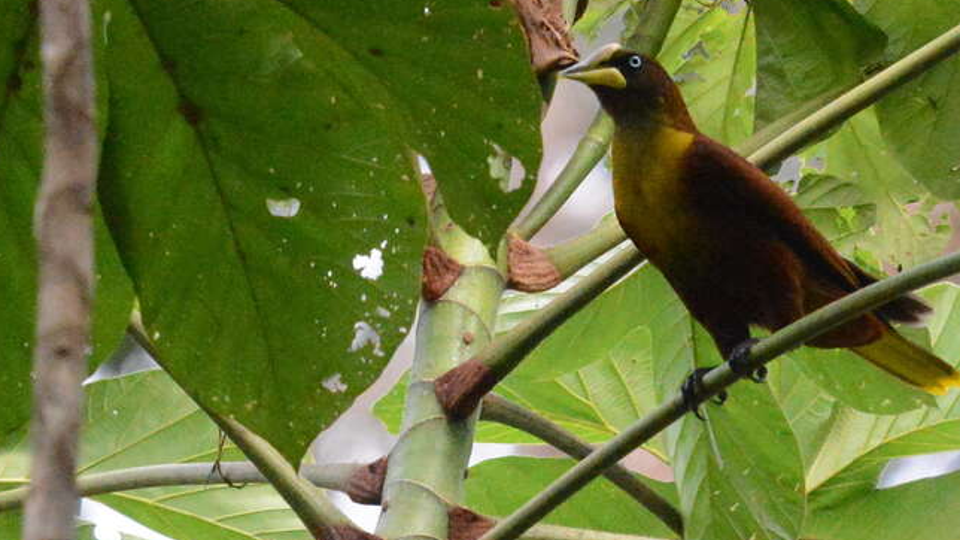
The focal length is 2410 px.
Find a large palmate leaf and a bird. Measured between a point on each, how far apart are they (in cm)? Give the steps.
Large palmate leaf: at (292, 130), depth ≈ 161.6 cm
Bird: at (732, 233), depth ≈ 200.6 cm
Difference across the image ≈ 33.1 cm
Depth difference = 200.6 - 161.6 = 39.0 cm
Total distance = √(difference across the image² + depth difference²) = √(33.1² + 39.0²) = 51.2 cm
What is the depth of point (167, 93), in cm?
161.6
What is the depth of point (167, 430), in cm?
200.2
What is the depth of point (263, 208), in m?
1.625
